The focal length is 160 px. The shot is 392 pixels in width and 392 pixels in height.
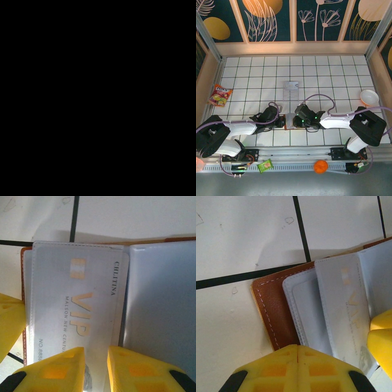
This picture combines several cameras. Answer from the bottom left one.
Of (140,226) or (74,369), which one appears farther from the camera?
(140,226)

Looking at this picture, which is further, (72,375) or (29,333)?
(29,333)

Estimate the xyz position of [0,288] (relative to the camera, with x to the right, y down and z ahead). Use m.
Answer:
(-0.089, -0.005, 0.143)

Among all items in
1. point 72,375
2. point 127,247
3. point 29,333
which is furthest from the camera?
point 29,333

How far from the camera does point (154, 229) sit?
0.275 feet

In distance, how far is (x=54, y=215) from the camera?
110mm

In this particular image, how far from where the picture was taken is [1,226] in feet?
0.443

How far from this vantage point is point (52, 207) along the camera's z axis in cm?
11.0

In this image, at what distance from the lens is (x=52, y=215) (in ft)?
0.364

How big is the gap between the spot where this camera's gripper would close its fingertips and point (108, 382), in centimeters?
2.0

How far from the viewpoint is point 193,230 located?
7.7cm

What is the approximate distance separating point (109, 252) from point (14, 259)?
0.088 metres

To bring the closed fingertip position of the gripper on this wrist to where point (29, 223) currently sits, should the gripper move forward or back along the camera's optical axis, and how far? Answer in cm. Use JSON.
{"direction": "forward", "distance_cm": 2.8}

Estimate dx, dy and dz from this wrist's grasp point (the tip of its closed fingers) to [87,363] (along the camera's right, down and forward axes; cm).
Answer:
(-0.6, 0.8, 0.5)

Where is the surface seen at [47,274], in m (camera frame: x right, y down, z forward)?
(-0.030, -0.012, 0.095)

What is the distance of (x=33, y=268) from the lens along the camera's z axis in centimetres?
9.8

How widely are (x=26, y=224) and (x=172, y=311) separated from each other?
11.9 cm

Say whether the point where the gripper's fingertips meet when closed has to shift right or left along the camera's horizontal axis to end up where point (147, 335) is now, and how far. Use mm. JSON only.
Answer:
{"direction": "right", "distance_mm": 27}

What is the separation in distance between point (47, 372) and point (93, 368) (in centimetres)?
3.8

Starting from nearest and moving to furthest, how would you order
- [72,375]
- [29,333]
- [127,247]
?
[72,375] < [127,247] < [29,333]

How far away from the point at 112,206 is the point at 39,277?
59 millimetres

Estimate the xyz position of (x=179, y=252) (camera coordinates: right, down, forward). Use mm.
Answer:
(37, -19, 74)

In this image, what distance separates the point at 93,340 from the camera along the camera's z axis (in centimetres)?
9.4

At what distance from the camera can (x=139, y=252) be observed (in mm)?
84

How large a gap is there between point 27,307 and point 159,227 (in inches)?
3.78

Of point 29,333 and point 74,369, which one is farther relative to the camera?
point 29,333

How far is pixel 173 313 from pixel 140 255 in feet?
0.109
